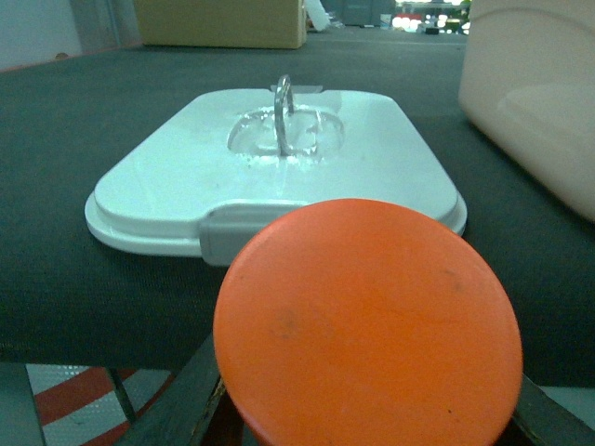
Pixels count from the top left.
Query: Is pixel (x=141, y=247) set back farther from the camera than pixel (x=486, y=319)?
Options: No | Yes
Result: Yes
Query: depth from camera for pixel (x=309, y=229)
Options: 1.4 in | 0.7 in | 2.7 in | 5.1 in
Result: 2.7 in
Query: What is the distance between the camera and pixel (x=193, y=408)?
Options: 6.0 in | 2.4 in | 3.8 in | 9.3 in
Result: 2.4 in
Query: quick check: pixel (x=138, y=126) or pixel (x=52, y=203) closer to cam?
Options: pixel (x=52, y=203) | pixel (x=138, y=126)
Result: pixel (x=52, y=203)
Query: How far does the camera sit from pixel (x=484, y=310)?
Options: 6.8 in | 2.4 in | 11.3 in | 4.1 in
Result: 2.4 in
